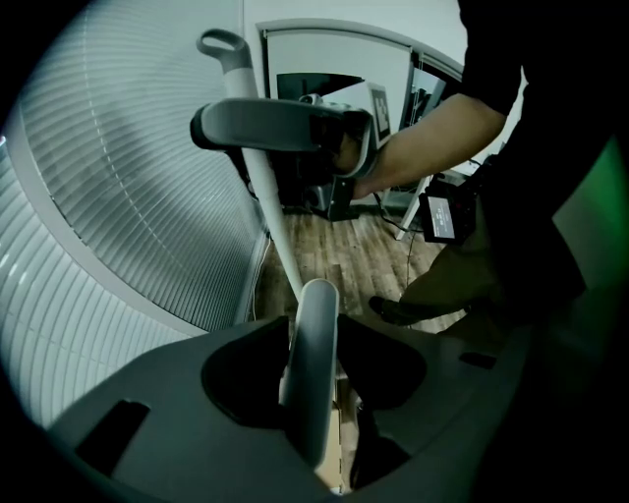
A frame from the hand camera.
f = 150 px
> I'm trying to tell which is farther from the camera, the point at (404,259) or the point at (182,254).
The point at (404,259).
> Give the 3D distance separating the point at (314,244) and the point at (404,259).
75.0 centimetres.
> Depth to the point at (185,159), please.
35.5 centimetres.
> So how far is the point at (182,254) from the point at (362,247)?
115.2 centimetres.
